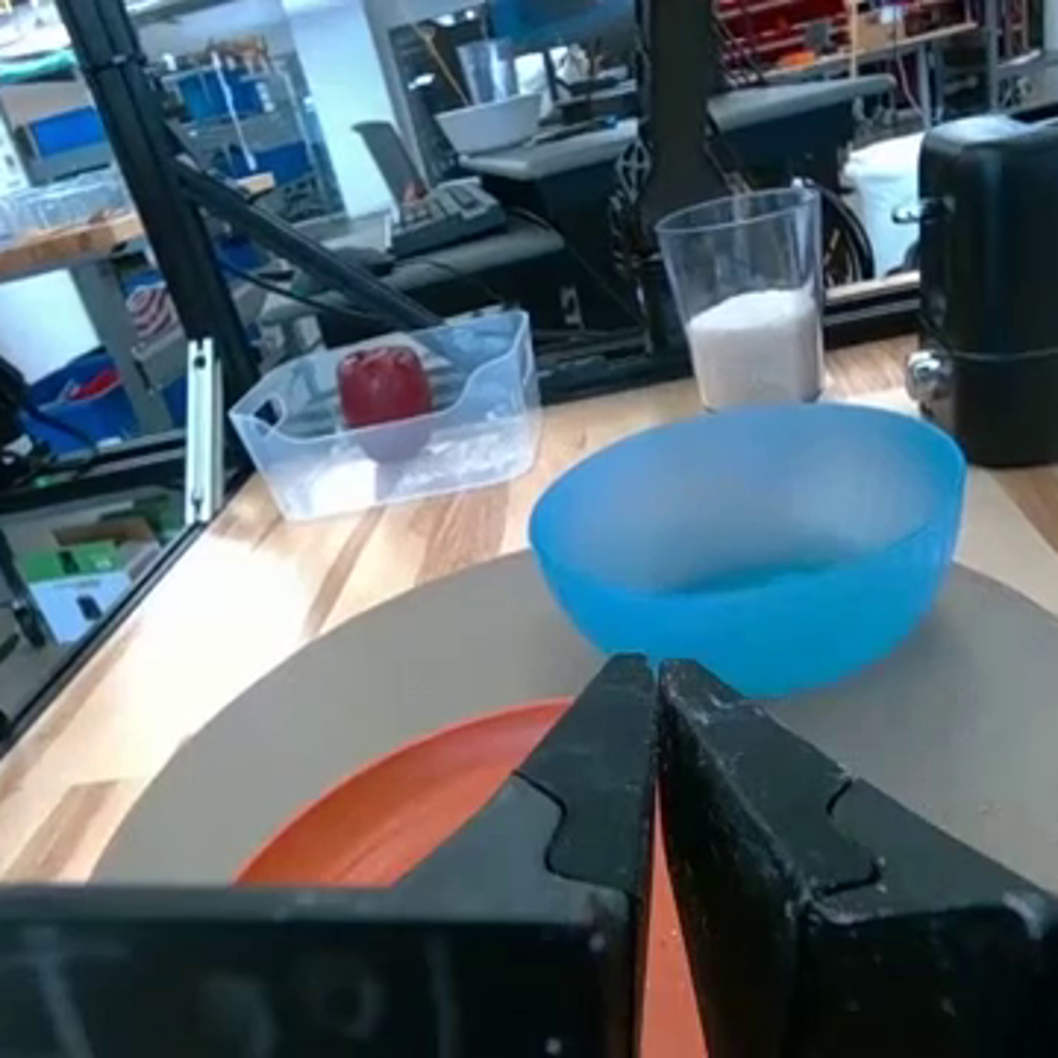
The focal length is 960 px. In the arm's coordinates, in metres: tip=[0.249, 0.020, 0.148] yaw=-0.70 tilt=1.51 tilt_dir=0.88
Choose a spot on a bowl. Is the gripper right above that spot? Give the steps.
Bowl: pixel (747, 545)
Going straight down, the gripper lands: below the image
Gap right in the image ≈ 0.043 m
Gap up in the image ≈ 0.323 m
Image right, in the arm's axes = (cos(yaw), sin(yaw)) = (cos(-0.70), sin(-0.70)) = (0.765, -0.644)
Image up, in the arm's axes = (-sin(yaw), cos(yaw)) = (0.644, 0.765)
Move = gap right × image right + gap up × image up = 0.043 × (0.765, -0.644) + 0.323 × (0.644, 0.765) = (0.241, 0.219) m
Goal = tip + move = (0.249, 0.020) + (0.241, 0.219) = (0.490, 0.239) m
Length of the move = √(0.241² + 0.219²) = 0.326 m
Lined up (within 0.02 m)? 0.326 ≥ 0.02, so no
